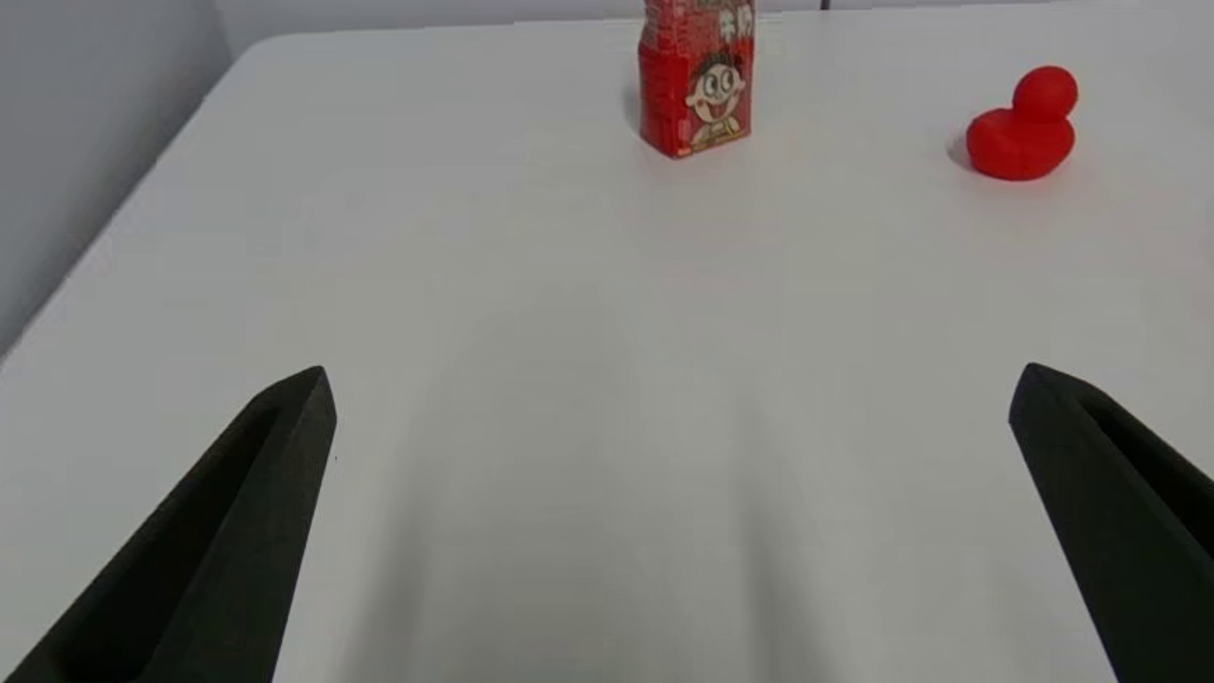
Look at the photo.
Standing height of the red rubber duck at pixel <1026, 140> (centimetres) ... 4.0
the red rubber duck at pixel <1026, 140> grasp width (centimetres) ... 3.4
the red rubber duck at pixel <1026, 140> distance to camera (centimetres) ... 40.2
